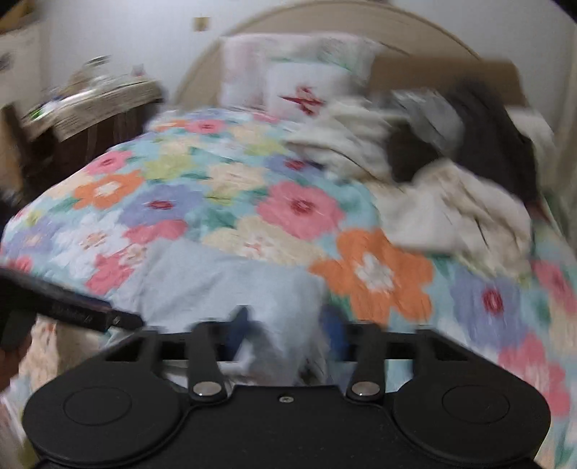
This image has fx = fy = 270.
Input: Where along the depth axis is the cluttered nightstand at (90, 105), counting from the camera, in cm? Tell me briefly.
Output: The range from the camera to the cluttered nightstand at (90, 105) is 84.0 cm.
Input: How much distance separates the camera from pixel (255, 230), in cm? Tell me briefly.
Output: The range from the camera to pixel (255, 230) is 37.8 cm.
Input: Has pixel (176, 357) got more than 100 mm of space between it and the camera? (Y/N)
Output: N
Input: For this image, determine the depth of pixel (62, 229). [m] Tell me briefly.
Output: The estimated depth of pixel (62, 229) from the camera is 0.368 m.
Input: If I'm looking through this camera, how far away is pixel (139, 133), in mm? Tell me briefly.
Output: Measured from the camera, pixel (139, 133) is 1211 mm away.
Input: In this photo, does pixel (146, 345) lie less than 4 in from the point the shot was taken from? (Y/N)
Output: Y
